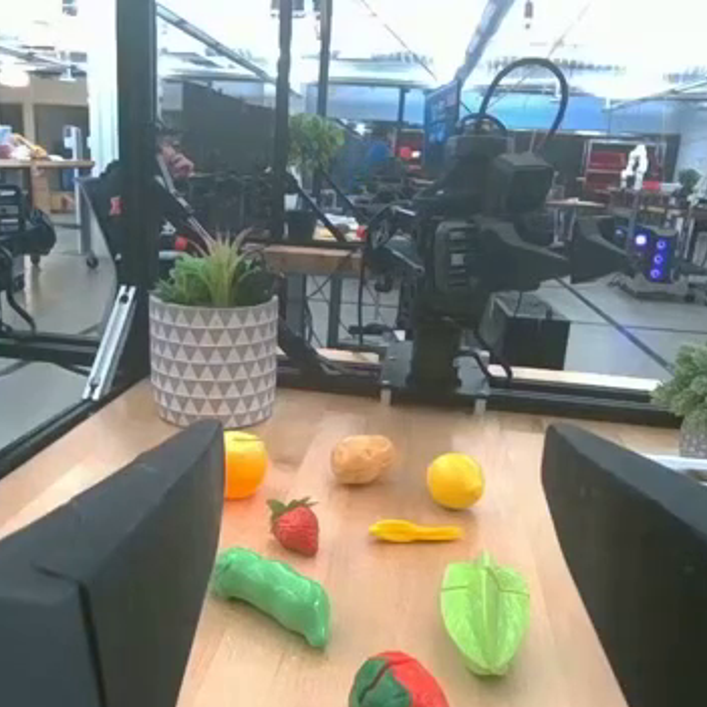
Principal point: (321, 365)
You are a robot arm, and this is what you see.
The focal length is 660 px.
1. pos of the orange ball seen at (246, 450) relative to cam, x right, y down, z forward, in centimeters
(-5.5, 7.1, 51.3)
